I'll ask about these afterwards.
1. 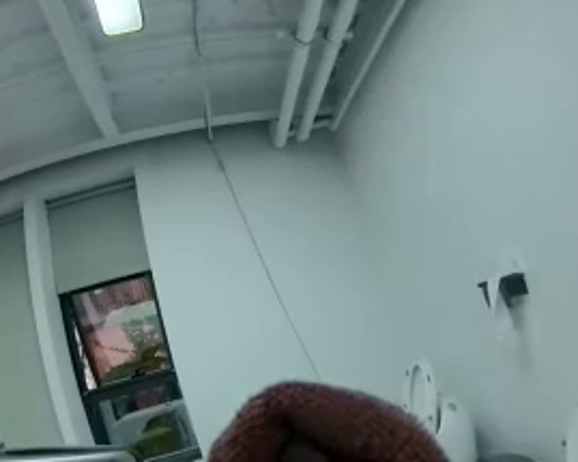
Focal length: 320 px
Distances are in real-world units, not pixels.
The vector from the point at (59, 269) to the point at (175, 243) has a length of 0.9 m.
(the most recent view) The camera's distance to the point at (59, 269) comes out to 2.1 m.
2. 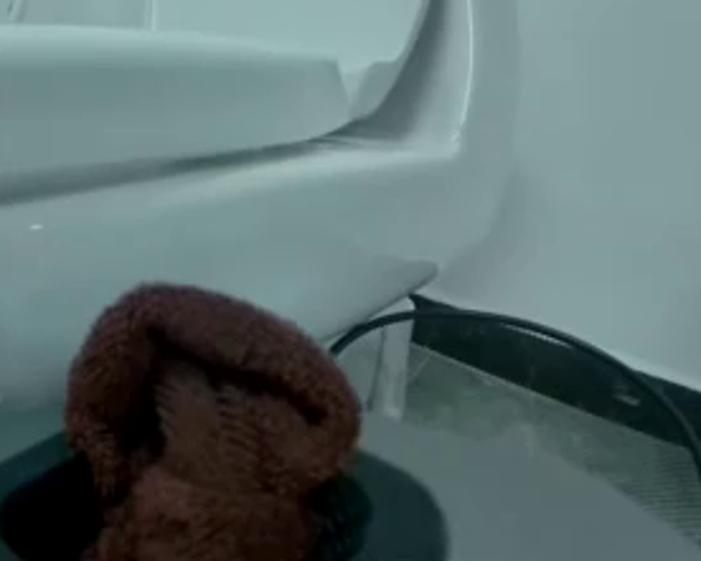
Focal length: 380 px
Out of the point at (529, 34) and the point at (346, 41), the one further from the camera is the point at (529, 34).
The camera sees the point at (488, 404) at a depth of 0.6 m.
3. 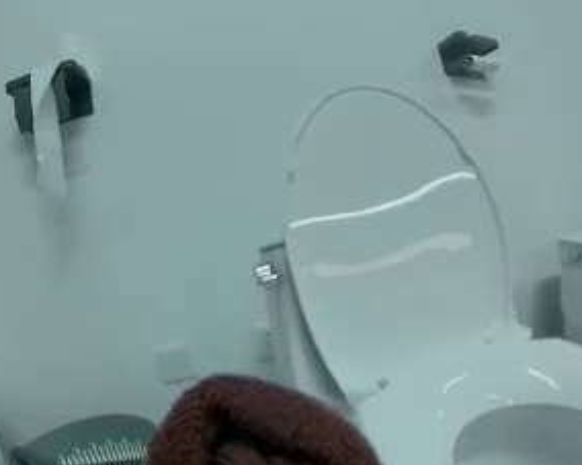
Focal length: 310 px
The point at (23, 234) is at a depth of 0.6 m.
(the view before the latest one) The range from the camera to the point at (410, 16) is 0.2 m.
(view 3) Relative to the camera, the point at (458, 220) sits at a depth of 0.5 m.
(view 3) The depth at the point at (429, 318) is 0.4 m.
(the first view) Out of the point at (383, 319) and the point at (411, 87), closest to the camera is the point at (411, 87).
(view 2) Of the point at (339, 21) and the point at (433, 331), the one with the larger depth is the point at (433, 331).
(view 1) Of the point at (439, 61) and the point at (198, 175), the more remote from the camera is the point at (198, 175).
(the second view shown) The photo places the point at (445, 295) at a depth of 0.7 m.
